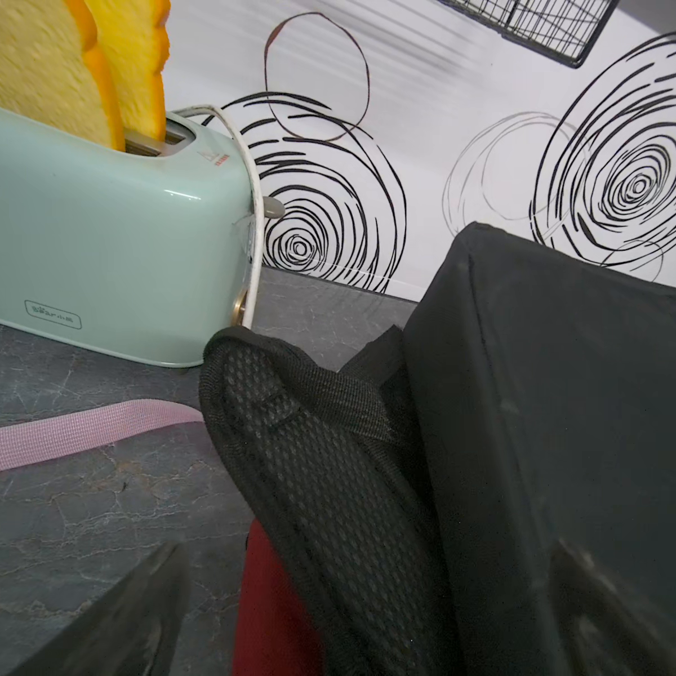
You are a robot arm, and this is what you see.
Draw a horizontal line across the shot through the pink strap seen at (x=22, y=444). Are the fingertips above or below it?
below
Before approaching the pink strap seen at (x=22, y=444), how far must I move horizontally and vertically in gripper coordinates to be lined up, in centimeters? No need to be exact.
23 left; 8 down
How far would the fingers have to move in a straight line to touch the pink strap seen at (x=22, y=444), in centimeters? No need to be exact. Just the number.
27
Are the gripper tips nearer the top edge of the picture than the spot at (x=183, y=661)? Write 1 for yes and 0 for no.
1
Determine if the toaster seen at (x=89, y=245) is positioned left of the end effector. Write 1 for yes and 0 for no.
1
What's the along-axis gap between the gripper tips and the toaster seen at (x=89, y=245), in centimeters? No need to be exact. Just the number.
19
